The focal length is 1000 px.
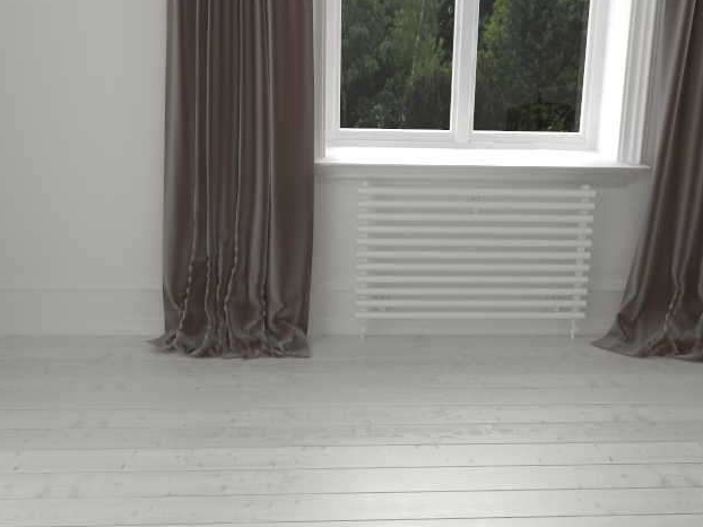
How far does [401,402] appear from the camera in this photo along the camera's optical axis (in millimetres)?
3248

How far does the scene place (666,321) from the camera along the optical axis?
3.70 m

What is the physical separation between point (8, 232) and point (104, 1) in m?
0.91

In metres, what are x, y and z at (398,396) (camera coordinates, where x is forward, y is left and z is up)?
(3.29, -0.16, -0.44)

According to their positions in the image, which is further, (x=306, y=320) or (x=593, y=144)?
(x=593, y=144)

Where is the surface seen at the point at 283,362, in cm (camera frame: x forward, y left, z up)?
(358, 24, -35)

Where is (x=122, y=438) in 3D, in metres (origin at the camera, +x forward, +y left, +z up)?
(2.97, 0.67, -0.51)

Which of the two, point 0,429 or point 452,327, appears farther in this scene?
point 452,327

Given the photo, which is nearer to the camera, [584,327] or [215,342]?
[215,342]

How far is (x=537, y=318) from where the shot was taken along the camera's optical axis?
381 centimetres

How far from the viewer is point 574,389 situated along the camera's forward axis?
133 inches

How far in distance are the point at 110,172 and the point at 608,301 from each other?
1.96 meters

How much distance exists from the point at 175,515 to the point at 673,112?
2233mm

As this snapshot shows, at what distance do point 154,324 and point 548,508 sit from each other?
1.83m

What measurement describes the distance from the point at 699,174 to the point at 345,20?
1.47 m

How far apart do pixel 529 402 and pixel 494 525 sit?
82cm

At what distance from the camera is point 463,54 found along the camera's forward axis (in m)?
3.96

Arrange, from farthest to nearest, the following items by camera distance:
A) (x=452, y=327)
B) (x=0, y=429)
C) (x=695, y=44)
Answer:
(x=452, y=327) > (x=695, y=44) > (x=0, y=429)

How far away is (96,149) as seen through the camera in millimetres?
3677

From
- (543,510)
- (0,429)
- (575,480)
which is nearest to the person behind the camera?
(543,510)

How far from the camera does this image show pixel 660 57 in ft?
12.1

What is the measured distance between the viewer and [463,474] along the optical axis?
2.76 meters

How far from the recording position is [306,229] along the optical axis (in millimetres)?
3652
